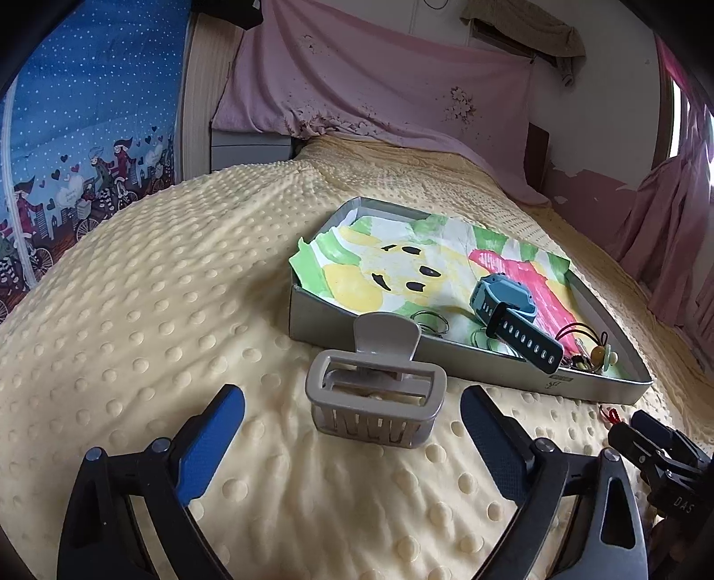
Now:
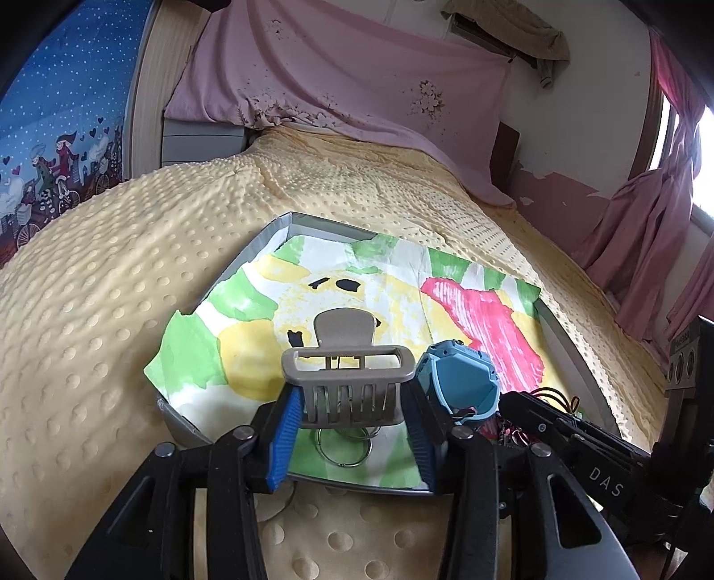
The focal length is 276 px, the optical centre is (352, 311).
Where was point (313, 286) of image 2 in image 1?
[385, 249]
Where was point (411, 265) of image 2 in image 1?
[460, 239]
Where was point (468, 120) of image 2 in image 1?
[500, 123]
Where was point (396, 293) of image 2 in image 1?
[449, 258]
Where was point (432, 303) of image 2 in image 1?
[478, 267]
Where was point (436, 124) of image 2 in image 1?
[470, 129]
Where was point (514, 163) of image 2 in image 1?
[547, 162]
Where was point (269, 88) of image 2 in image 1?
[311, 99]
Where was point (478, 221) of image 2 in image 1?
[515, 215]
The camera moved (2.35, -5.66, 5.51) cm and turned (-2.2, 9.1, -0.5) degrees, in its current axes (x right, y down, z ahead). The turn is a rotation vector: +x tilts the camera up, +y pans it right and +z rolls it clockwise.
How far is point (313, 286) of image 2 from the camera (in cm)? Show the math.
Same point in image 1: (385, 249)
Lens distortion: small
With the camera's turn undone = (385, 249) rotated by (2.2, -9.1, 0.5) degrees = (342, 238)
Shift in y = 238 − 286 = -48 px
Pixels from centre = 238 − 311 = -73 px
Depth = (focal length × move down − pixels from centre × move ahead) ÷ shift = (276 × (-5.66) − (-73) × 5.51) ÷ (-48) = (-1562.16 − (-402.23)) ÷ (-48) = -1159.93 ÷ (-48) = 24.2 cm
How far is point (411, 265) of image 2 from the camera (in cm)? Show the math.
Same point in image 1: (460, 239)
Lens distortion: too large to triangulate
Depth by eye ≈ 29.7 cm
